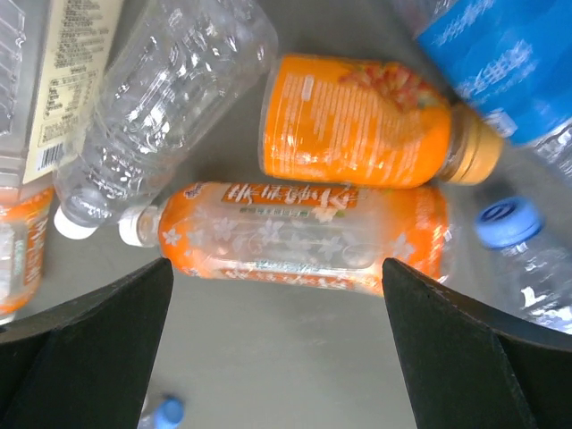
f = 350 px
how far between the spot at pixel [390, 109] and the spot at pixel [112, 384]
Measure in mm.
153 mm.
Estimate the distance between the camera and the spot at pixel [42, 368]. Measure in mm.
68 mm.
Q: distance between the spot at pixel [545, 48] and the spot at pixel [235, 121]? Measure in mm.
165 mm.
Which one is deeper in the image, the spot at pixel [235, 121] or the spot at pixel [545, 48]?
The spot at pixel [235, 121].
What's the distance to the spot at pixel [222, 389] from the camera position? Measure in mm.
395 mm.
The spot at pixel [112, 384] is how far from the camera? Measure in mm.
96 mm.
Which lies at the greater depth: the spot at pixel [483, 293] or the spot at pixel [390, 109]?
The spot at pixel [483, 293].
